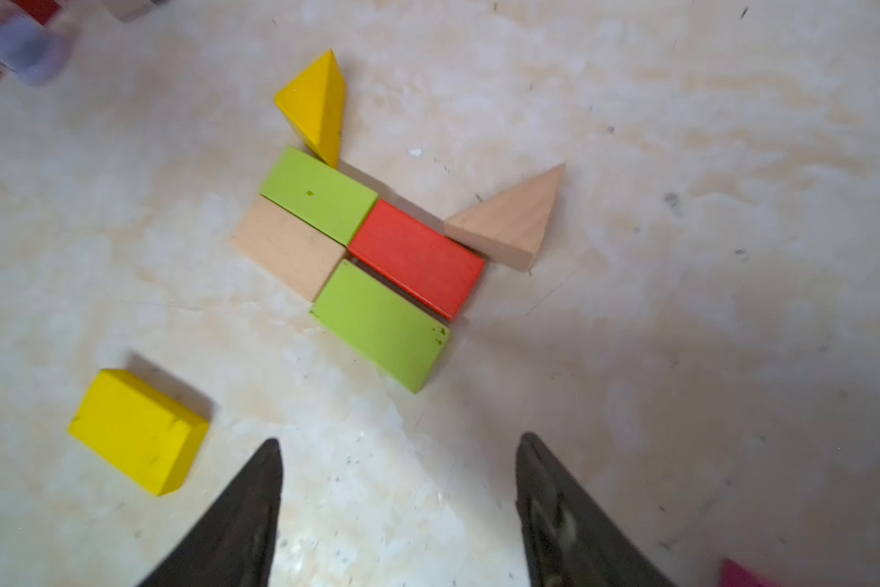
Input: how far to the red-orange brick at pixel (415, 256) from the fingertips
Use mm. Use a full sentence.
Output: The straight-line distance between the gripper tips and the red-orange brick at pixel (415, 256) is 93 mm.
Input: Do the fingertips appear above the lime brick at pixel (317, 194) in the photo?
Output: Nope.
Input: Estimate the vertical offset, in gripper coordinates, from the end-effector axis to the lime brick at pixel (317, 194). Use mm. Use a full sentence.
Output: The up/down move of the end effector in its own frame that lines it up with the lime brick at pixel (317, 194) is 27 mm up.
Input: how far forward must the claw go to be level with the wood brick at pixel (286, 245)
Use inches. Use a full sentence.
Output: The approach depth from the fingertips to the wood brick at pixel (286, 245) is about 4.2 in.
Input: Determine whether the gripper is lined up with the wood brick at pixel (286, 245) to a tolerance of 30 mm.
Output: Nope.
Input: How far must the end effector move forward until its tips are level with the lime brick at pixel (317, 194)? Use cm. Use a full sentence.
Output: The remaining forward travel before the fingers are even with the lime brick at pixel (317, 194) is 12.1 cm.
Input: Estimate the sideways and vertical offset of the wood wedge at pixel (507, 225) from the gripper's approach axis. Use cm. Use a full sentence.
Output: The in-plane displacement from the gripper axis to the wood wedge at pixel (507, 225) amounts to 4.7 cm to the right and 2.8 cm up.
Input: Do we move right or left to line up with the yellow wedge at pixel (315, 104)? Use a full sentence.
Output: The yellow wedge at pixel (315, 104) is positioned to the gripper's left.
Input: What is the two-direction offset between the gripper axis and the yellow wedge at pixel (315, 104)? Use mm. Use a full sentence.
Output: To line the gripper up with the yellow wedge at pixel (315, 104) in its own frame, it should move 41 mm to the left and 66 mm up.
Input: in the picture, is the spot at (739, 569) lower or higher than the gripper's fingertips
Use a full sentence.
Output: In the picture, the spot at (739, 569) appears lower than the gripper's fingertips.
